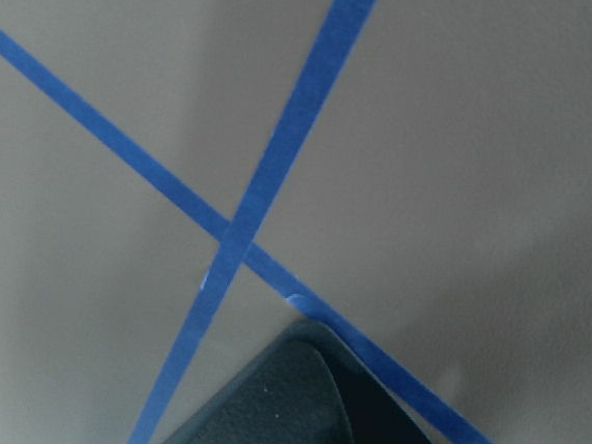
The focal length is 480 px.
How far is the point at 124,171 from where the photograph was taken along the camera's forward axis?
18.2 centimetres

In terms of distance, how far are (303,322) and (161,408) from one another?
9.9 centimetres

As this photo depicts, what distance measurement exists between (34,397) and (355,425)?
0.21 m

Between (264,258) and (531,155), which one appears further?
(264,258)

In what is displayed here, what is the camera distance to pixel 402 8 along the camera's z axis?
0.375ft

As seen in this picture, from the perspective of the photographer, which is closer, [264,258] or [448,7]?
[448,7]

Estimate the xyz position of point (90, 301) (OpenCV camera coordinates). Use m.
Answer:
(-0.094, 0.036, 0.220)

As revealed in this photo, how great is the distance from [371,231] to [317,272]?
0.03m

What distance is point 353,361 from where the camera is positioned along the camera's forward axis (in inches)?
6.02

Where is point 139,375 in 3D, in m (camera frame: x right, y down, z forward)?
(-0.071, 0.070, 0.219)

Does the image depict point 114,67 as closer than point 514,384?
No

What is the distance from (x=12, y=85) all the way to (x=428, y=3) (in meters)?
0.17

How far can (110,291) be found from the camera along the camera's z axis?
21.0 centimetres

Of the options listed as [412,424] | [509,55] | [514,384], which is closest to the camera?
[509,55]

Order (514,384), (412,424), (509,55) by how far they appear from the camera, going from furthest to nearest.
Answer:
(412,424), (514,384), (509,55)

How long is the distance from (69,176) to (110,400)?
11.3 centimetres

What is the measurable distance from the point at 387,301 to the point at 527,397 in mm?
46

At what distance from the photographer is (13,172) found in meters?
0.22

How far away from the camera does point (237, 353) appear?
7.17 inches

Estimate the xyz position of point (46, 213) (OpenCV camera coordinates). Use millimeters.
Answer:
(-112, -4, 216)

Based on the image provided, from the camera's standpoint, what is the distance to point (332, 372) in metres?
0.16

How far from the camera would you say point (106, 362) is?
0.753ft

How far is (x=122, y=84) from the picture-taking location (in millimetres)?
169
